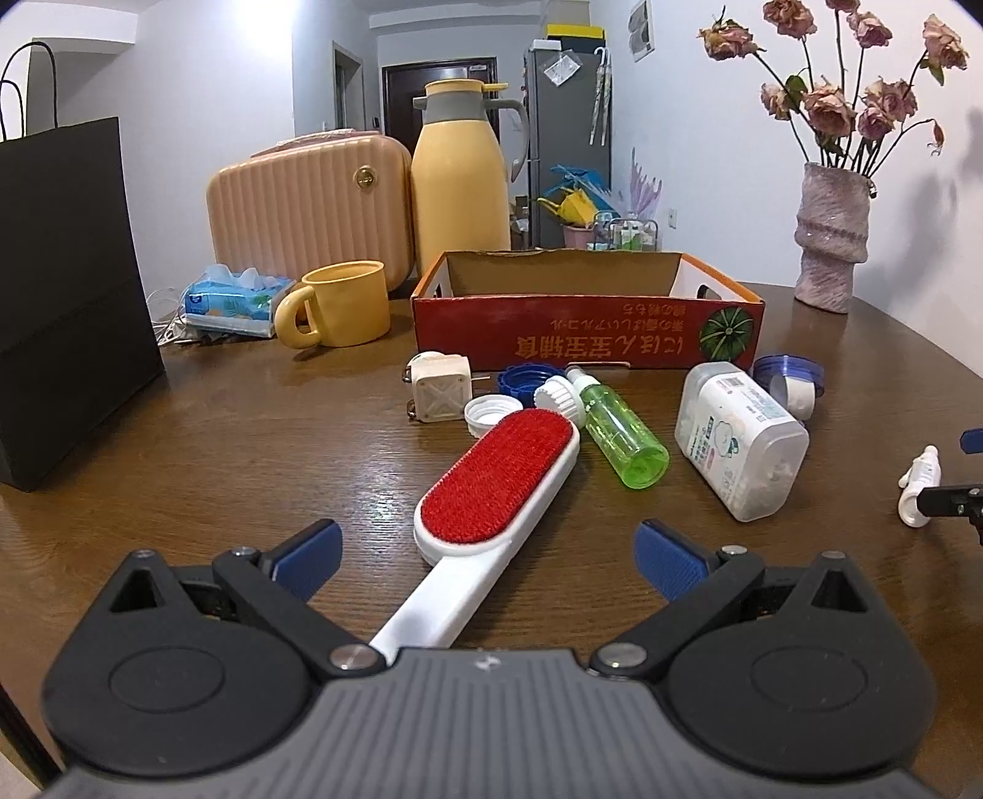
[INFO] the green bottle width (real): 3.1 centimeters
[INFO] true distance the green bottle located at 639,459 to the orange cardboard box located at 547,306: 17.2 centimeters
